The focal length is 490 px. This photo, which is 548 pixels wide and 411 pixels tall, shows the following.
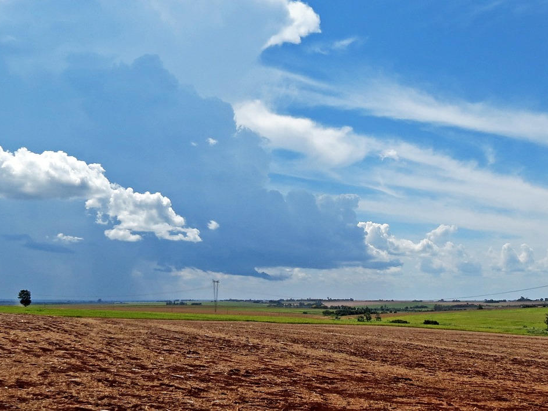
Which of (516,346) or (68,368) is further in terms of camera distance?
(516,346)

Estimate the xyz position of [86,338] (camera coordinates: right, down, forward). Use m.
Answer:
(-11.86, 8.40, 30.64)

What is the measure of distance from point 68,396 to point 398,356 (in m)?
23.6

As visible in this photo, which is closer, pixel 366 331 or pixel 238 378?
pixel 238 378

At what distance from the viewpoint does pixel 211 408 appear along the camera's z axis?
1383cm

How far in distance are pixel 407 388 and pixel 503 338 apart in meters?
49.2

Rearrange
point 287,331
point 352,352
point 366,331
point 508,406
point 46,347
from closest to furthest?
point 508,406 < point 46,347 < point 352,352 < point 287,331 < point 366,331

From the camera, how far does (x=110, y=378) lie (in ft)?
55.3

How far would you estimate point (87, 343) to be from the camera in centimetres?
2751

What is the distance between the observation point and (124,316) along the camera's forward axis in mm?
76196

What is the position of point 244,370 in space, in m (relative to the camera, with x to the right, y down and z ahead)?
(-1.31, 7.22, 21.36)

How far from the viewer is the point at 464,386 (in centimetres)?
2122

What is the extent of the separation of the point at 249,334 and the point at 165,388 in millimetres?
28492

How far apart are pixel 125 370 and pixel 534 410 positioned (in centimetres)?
1498

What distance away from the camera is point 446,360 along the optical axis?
102 ft

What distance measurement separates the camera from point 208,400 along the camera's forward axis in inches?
585

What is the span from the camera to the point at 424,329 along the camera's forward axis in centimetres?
7679

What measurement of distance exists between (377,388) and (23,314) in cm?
5311

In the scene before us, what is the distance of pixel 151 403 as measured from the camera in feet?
45.5

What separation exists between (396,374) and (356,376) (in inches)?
110

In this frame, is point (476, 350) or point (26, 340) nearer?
point (26, 340)

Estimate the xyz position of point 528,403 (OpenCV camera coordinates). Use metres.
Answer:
(9.53, 7.42, 18.48)

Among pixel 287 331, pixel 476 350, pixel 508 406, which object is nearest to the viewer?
pixel 508 406
